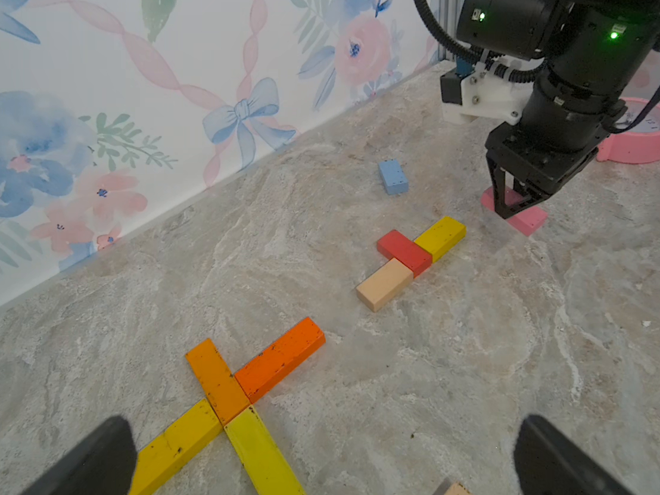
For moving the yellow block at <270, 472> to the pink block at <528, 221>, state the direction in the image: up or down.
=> up
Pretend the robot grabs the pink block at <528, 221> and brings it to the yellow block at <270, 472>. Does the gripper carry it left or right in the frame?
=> left
